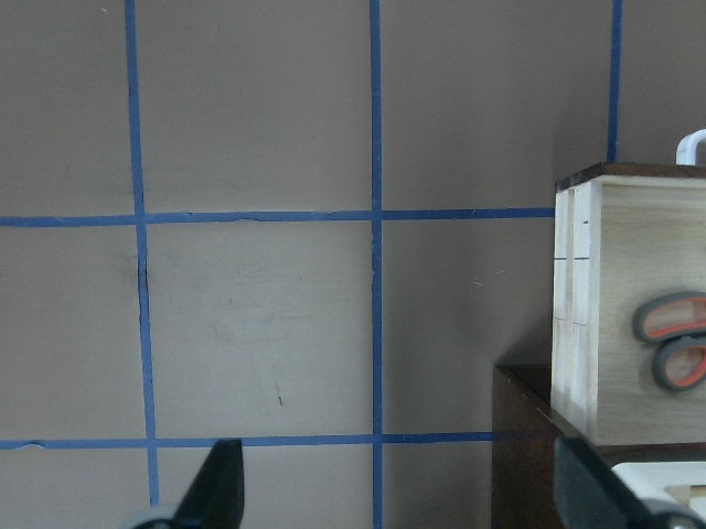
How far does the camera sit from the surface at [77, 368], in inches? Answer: 21.1
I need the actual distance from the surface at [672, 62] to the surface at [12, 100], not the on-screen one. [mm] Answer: 669
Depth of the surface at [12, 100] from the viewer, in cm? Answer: 51.0
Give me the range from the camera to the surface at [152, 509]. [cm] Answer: 55.2
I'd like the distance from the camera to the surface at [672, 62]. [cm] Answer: 51.7
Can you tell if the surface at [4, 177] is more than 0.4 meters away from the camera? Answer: Yes
